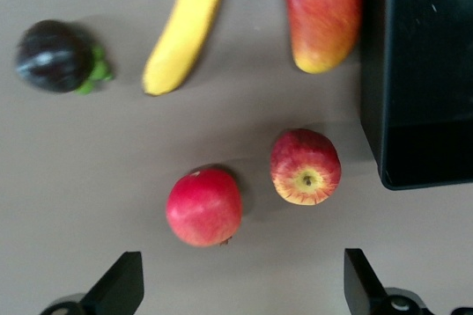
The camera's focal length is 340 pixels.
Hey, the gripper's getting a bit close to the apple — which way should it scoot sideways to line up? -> right
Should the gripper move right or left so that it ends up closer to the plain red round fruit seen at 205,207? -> left
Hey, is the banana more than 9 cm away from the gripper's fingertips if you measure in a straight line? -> yes
